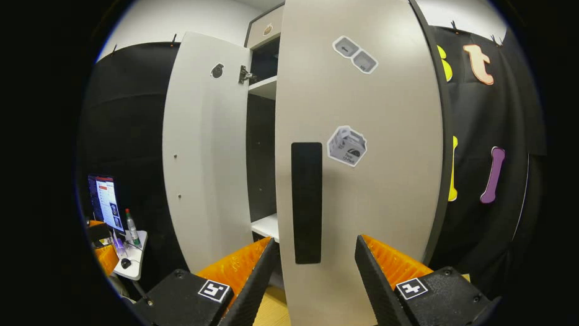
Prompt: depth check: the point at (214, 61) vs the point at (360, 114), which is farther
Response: The point at (214, 61)

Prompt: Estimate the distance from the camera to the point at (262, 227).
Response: 513 mm

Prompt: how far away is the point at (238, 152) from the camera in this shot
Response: 495 mm

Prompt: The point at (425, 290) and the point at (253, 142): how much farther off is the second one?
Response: 487 mm

